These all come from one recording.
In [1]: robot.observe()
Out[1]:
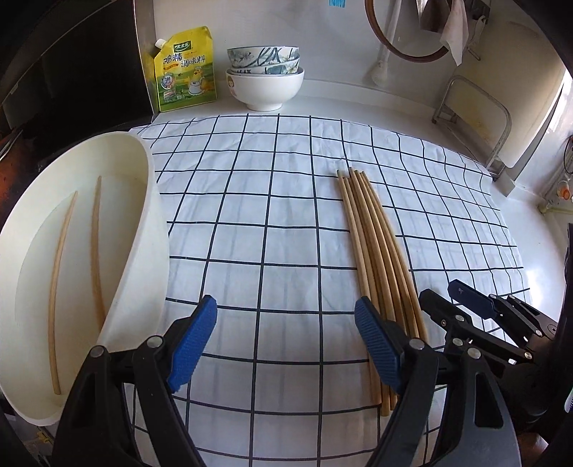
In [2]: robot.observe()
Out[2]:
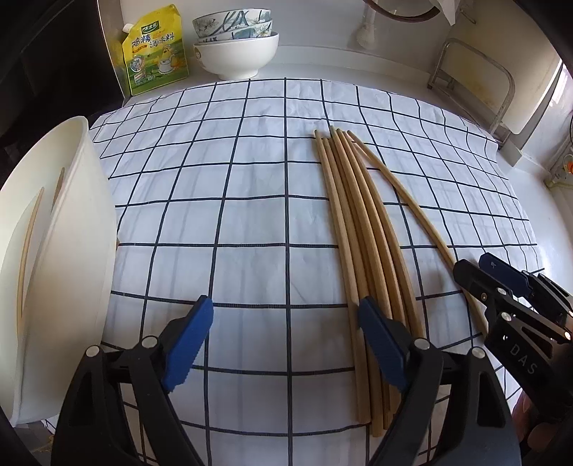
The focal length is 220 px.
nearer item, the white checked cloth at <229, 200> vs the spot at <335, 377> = The spot at <335, 377>.
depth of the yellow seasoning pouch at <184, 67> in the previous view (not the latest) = 29.6 cm.
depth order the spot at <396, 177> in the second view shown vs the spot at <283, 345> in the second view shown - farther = The spot at <396, 177> in the second view shown.
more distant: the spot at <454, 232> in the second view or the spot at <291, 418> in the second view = The spot at <454, 232> in the second view.
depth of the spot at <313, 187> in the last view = 16.3 cm.
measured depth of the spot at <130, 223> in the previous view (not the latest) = 16.4 cm.
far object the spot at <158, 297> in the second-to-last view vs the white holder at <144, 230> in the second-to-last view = The spot at <158, 297> in the second-to-last view.
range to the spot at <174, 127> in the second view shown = 20.4 cm.
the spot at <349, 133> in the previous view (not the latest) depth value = 28.6 cm.
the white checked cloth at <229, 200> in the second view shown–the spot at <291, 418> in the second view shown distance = 14.9 cm.
